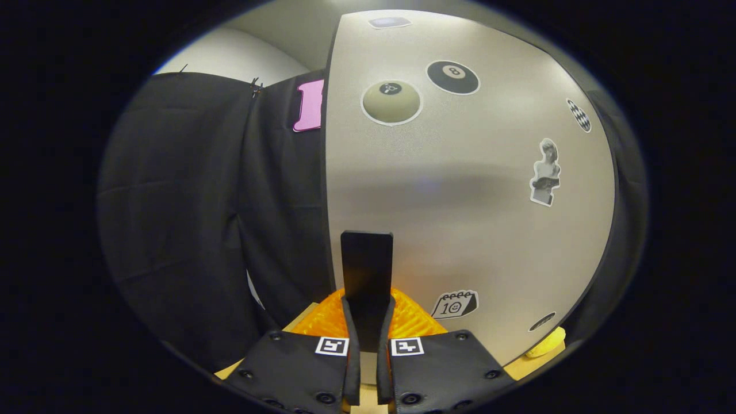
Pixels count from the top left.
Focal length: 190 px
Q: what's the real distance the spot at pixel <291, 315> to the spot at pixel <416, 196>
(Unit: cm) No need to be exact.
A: 134 centimetres
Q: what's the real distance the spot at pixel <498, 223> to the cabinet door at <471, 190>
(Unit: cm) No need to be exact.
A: 4 centimetres
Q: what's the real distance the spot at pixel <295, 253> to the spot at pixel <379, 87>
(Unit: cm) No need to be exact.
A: 95 centimetres
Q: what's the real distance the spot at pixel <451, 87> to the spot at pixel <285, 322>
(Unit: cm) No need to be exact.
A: 155 centimetres
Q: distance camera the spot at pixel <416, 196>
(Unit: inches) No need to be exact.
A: 5 inches
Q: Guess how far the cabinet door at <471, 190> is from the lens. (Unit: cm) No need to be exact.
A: 12 centimetres
